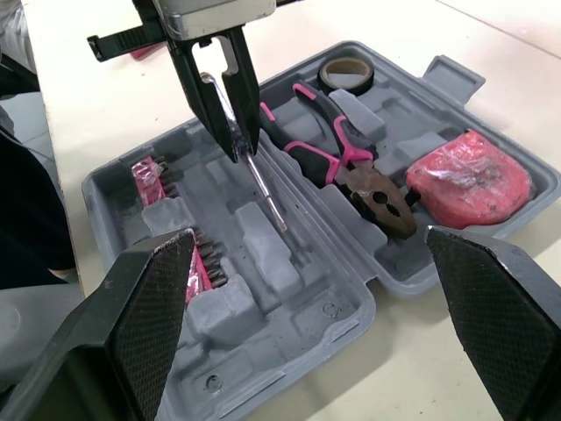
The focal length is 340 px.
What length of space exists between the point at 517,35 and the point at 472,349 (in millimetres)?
307

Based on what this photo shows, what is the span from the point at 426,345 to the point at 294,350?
0.212 ft

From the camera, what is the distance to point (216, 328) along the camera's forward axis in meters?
0.175

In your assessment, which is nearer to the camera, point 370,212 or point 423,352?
point 423,352

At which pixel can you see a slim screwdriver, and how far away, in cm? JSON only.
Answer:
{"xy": [264, 188], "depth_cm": 21.0}

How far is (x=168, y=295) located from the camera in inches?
3.13

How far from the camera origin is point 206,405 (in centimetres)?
16.2

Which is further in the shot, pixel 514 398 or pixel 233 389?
pixel 233 389

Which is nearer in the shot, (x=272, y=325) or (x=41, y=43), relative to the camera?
(x=272, y=325)

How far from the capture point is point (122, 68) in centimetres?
35.7

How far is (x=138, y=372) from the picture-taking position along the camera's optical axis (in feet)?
0.207

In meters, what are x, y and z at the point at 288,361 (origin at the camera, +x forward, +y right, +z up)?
(0.171, 0.004, -0.075)

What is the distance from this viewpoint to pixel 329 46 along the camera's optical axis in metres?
0.307

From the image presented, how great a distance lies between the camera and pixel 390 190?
20.0 centimetres

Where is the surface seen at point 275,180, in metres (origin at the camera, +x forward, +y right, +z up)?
(0.217, -0.003, 0.020)

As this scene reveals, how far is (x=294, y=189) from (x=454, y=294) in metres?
0.135

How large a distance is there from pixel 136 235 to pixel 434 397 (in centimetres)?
19.3

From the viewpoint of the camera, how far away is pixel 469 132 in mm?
211
